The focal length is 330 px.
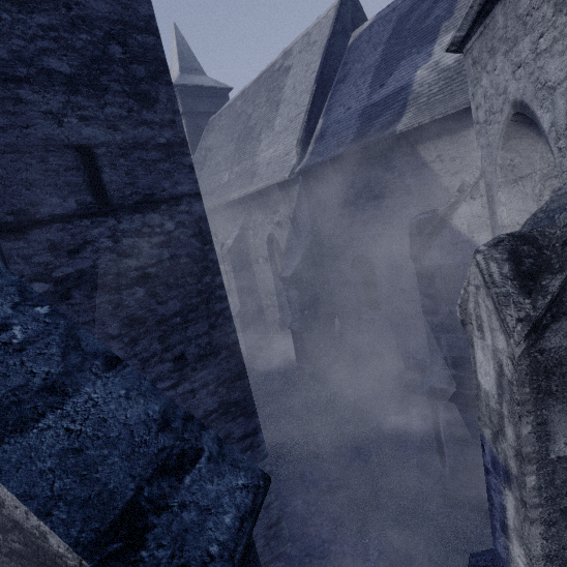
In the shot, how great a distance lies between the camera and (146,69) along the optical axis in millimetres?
4374

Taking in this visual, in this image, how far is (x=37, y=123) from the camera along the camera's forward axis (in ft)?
12.0

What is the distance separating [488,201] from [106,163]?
5083 millimetres

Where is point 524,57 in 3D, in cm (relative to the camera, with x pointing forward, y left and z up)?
(318, -221, 209)

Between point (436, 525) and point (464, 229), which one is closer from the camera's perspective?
point (464, 229)

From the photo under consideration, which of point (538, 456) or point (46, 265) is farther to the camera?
point (46, 265)

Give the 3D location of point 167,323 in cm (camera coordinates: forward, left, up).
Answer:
(467, 168, -57)

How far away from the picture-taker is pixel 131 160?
4302mm

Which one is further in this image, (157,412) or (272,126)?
(272,126)

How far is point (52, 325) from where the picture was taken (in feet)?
5.20

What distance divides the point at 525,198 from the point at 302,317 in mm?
7986

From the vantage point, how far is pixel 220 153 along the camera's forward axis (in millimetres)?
17797

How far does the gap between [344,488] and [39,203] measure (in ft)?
25.1

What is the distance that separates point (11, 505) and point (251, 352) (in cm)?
1450

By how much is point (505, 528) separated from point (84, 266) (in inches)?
197

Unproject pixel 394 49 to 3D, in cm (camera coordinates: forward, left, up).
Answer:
(989, -323, 688)

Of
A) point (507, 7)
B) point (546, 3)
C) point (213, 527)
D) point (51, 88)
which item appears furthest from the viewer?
point (51, 88)

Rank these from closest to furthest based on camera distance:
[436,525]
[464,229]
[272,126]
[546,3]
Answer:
[546,3], [464,229], [436,525], [272,126]

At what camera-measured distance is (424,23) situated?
9303 mm

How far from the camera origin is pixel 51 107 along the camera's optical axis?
374 centimetres

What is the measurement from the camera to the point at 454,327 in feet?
18.0

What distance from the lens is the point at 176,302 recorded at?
4740 millimetres

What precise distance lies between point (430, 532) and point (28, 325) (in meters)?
6.88
